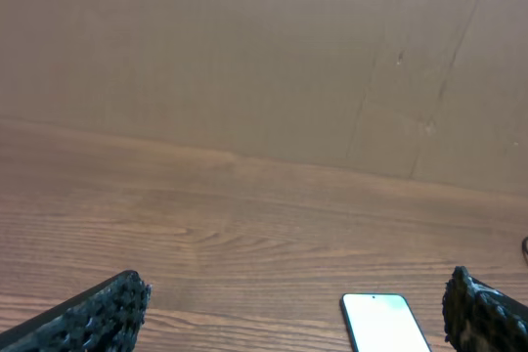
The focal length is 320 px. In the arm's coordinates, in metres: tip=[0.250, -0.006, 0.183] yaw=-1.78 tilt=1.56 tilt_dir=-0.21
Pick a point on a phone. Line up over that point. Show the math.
Phone: pixel (382, 327)
Spot straight below the gripper: below the image
Offset right in the image ≈ 0.123 m
Offset up in the image ≈ 0.145 m
Image right, in the arm's axes = (cos(yaw), sin(yaw)) = (cos(-1.78), sin(-1.78)) = (-0.208, -0.978)
Image up, in the arm's axes = (-sin(yaw), cos(yaw)) = (0.978, -0.208)
Move = offset right × image right + offset up × image up = 0.123 × (-0.208, -0.978) + 0.145 × (0.978, -0.208) = (0.116, -0.150) m
Goal = tip + move = (0.250, -0.006) + (0.116, -0.150) = (0.366, -0.156) m
Length of the move = √(0.116² + (-0.150)²) = 0.190 m
Already lined up (within 0.02 m)? 0.190 ≥ 0.02, so no
